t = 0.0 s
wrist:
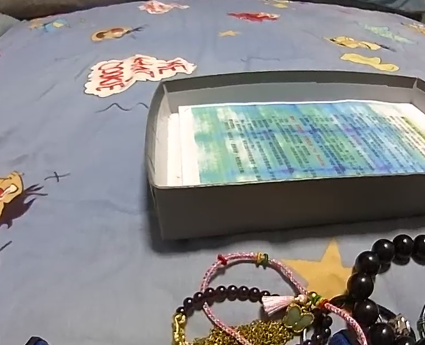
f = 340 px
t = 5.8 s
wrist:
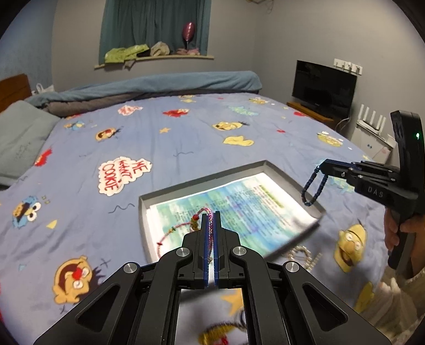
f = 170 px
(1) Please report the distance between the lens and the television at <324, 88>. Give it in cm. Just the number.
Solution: 120.9
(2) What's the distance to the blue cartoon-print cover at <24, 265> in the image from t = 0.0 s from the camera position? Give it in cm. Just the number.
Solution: 17.2
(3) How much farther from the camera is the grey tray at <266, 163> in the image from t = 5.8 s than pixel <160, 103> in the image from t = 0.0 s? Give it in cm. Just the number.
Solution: 8.2
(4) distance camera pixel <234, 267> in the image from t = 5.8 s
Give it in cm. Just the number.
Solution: 6.7
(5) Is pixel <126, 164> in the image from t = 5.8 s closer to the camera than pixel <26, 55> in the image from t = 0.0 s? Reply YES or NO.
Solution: YES
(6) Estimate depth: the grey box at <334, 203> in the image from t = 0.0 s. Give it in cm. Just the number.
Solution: 18.4
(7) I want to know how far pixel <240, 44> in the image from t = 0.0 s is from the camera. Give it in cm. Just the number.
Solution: 56.1
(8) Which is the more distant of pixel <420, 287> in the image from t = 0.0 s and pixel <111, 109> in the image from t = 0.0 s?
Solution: pixel <111, 109> in the image from t = 0.0 s
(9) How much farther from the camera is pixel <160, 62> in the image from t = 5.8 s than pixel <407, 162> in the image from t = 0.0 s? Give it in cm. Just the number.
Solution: 156.3
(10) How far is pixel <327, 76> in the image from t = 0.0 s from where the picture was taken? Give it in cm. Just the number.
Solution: 34.1
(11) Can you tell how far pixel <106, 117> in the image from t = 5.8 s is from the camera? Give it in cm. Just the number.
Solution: 72.4
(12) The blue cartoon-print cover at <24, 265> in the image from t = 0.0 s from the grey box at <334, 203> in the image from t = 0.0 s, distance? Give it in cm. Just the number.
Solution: 18.2
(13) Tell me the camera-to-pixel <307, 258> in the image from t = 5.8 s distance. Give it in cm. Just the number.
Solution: 22.0
